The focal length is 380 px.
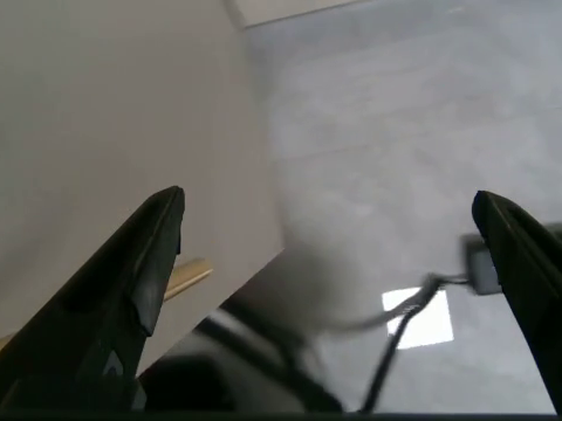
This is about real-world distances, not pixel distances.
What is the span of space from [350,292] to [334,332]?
0.297 feet

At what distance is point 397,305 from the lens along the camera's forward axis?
30.33 inches

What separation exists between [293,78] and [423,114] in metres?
0.270

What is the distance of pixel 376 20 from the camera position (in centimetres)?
73.9

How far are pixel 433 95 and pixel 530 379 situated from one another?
0.605 metres

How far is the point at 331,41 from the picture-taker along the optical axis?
75.3 centimetres

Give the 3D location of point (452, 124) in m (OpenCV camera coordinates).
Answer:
(0.342, -0.172, 0.742)

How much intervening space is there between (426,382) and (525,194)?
0.430 m

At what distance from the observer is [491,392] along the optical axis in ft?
2.467

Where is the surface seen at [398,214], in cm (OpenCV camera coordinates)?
(24.0, 0.8, 76.4)

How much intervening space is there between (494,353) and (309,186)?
19.81 inches

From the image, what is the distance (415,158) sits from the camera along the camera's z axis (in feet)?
2.475

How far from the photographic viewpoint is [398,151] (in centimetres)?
75.8

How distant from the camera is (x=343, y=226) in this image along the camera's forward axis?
2.554 feet

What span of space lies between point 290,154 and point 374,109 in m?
0.190

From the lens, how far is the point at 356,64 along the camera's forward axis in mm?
752

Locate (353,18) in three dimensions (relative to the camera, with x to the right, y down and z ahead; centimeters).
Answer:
(14.3, -38.0, 74.4)

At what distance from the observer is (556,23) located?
69.9 cm
